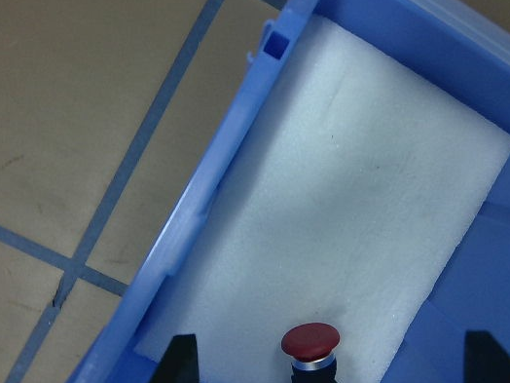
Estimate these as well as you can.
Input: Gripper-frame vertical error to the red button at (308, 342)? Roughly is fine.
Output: The up/down move of the end effector in its own frame that lines it up with the red button at (308, 342) is 6 centimetres down.
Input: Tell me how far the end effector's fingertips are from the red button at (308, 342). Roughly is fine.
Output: Straight-line range from the fingertips to the red button at (308, 342): 14 centimetres.
